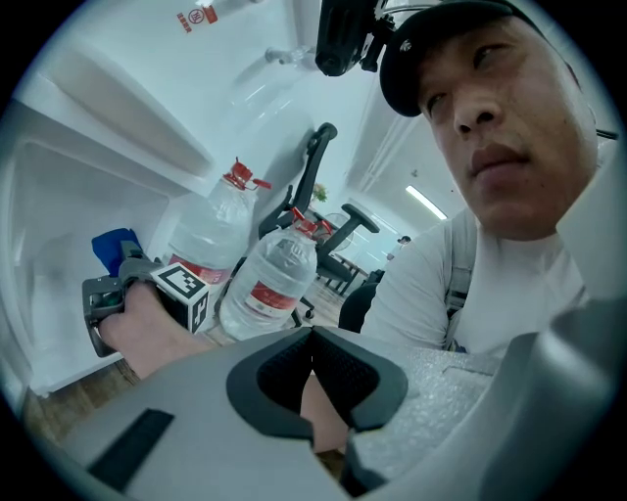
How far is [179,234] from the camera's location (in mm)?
255

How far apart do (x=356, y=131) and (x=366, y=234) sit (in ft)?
8.543

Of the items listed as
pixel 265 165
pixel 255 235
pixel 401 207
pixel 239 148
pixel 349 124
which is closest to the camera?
pixel 239 148

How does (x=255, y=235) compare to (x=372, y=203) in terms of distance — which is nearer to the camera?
(x=255, y=235)

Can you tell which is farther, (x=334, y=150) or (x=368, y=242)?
(x=368, y=242)

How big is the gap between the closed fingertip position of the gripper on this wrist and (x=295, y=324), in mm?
702

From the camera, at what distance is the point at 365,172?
2.994 meters

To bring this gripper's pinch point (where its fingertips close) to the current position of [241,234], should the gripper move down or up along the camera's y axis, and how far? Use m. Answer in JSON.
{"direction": "up", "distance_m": 0.096}

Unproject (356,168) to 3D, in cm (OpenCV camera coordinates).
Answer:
(99.7, -188.3, 307.9)

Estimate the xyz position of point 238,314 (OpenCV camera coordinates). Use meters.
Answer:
(-0.254, 0.221, 0.451)

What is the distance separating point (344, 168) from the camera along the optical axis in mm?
2358

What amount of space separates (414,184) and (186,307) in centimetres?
384.3

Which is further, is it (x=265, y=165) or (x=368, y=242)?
(x=368, y=242)

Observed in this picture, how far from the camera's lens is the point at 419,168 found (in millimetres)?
2404

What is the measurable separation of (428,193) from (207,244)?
12.911 ft

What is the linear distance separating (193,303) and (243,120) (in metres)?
0.273

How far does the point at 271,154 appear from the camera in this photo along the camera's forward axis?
68.1cm

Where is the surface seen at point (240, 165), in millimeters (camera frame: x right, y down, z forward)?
(-200, -235, 353)

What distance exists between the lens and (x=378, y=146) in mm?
2206

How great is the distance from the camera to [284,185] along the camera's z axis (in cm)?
100.0

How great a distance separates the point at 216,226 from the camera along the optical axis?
0.304 metres

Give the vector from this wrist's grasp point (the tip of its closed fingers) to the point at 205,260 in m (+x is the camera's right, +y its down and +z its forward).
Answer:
(-0.269, -0.028, 0.202)

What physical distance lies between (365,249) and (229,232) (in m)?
3.782

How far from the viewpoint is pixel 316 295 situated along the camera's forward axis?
1.921 m

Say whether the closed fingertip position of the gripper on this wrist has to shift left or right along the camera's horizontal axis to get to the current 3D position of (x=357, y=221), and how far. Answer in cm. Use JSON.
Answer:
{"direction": "right", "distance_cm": 21.6}

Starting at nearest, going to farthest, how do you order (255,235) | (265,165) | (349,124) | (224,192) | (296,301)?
(224,192)
(296,301)
(265,165)
(255,235)
(349,124)

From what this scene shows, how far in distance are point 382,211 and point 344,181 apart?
1480mm
